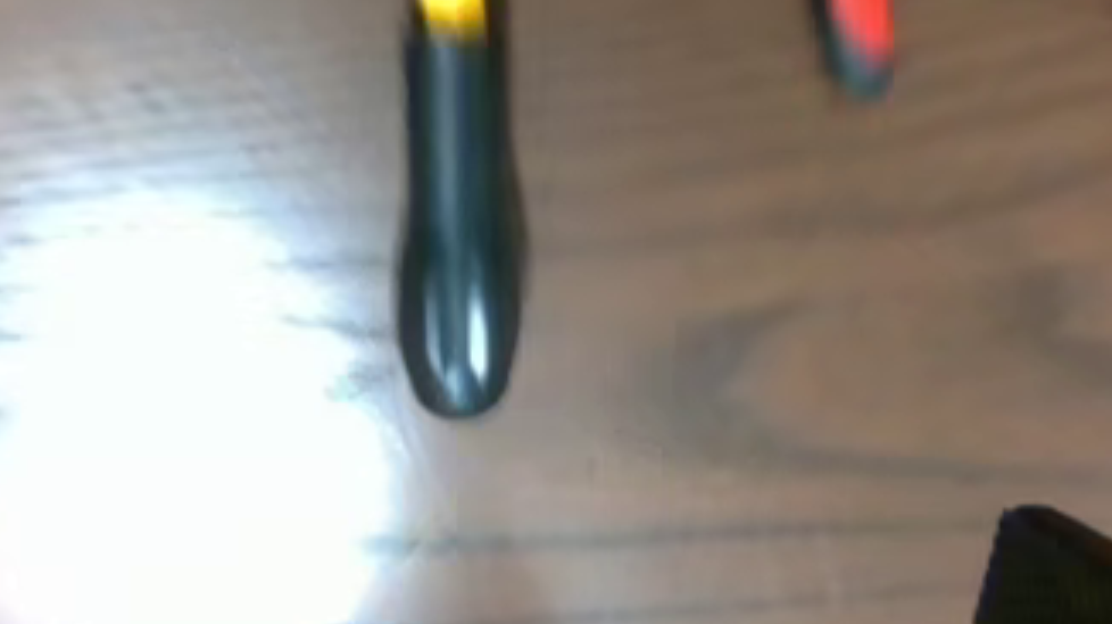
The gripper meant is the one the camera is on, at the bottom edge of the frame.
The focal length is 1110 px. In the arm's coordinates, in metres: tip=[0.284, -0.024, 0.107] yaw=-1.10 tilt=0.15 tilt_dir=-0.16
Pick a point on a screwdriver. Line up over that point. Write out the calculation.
Screwdriver: pixel (462, 264)
Going straight down, the gripper lands at: (396, 194)
Offset right in the image ≈ 0.011 m
Offset up in the image ≈ -0.011 m
Image right, in the arm's axes = (cos(yaw), sin(yaw)) = (cos(-1.10), sin(-1.10)) = (0.454, -0.891)
Image up, in the arm's axes = (-sin(yaw), cos(yaw)) = (0.891, 0.454)
Move = offset right · image right + offset up · image up = 0.011 · (0.454, -0.891) + (-0.011) · (0.891, 0.454) = (-0.005, -0.015) m
Goal = tip + move = (0.284, -0.024) + (-0.005, -0.015) = (0.279, -0.039) m
Distance to move = √((-0.005)² + (-0.015)²) = 0.016 m
Lined up before the move (within 0.02 m)? 0.016 < 0.02, so yes
